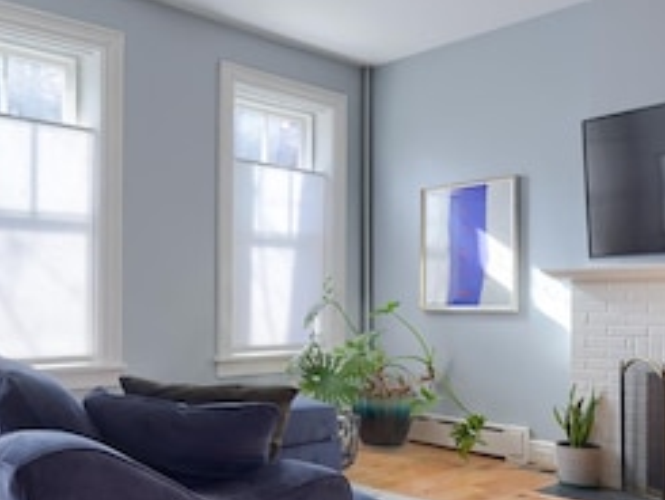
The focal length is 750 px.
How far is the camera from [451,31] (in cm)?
521

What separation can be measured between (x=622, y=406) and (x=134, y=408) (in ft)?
10.7

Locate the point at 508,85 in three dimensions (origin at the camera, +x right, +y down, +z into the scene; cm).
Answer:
(107, -103, 512)

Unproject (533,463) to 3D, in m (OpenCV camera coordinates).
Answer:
(1.21, 1.35, 4.83)

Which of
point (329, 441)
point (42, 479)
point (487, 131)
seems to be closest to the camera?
point (42, 479)

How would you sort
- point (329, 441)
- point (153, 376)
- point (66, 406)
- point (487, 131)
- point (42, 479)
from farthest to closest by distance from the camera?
point (487, 131)
point (153, 376)
point (329, 441)
point (66, 406)
point (42, 479)

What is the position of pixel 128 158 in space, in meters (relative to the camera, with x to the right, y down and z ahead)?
(-1.19, -0.52, 4.21)

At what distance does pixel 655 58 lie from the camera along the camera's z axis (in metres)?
4.36

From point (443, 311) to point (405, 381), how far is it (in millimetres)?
558

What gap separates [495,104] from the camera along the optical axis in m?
5.17

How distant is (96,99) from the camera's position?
4087 mm

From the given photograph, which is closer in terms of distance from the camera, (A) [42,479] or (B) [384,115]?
(A) [42,479]

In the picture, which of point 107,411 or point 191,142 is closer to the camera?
point 107,411

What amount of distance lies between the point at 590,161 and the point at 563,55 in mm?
809

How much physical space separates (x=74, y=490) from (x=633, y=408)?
362 centimetres

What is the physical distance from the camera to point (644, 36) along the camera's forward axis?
14.4 ft

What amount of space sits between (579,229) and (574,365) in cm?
82

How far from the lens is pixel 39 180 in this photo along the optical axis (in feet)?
12.4

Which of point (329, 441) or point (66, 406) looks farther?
point (329, 441)

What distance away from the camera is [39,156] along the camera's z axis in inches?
150

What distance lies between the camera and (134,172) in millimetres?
4228

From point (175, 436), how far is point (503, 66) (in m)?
4.05

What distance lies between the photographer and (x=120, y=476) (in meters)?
1.38
